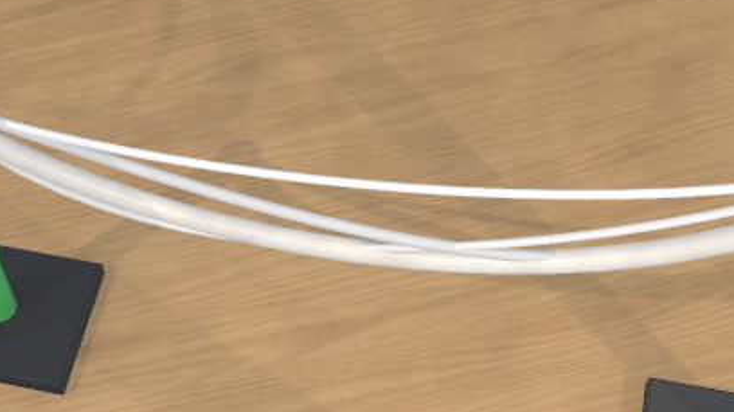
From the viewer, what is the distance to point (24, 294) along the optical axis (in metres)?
0.799

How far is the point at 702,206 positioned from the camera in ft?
2.816

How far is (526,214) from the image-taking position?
85.3cm

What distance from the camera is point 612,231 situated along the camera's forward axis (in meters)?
0.602

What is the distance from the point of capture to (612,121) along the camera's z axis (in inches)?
35.13

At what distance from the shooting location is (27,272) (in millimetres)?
807

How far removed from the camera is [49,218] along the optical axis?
33.31 inches

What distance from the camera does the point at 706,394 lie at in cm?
77.3
